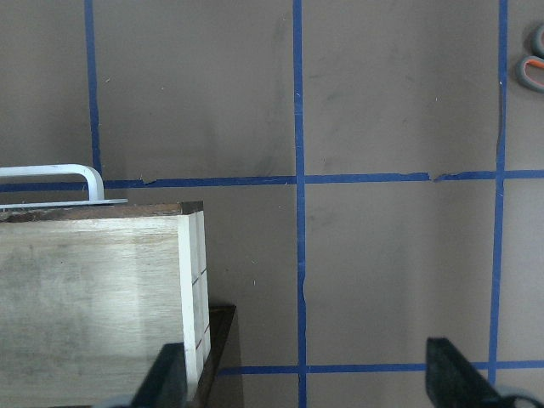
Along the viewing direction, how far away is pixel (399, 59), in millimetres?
456 mm.
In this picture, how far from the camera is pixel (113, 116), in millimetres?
468 mm.
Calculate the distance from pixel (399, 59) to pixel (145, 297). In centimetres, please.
37.7 cm.
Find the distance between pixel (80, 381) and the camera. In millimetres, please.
365 mm.
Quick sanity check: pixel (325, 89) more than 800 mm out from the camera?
Nope.
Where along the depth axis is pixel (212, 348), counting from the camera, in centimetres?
37.3 cm.
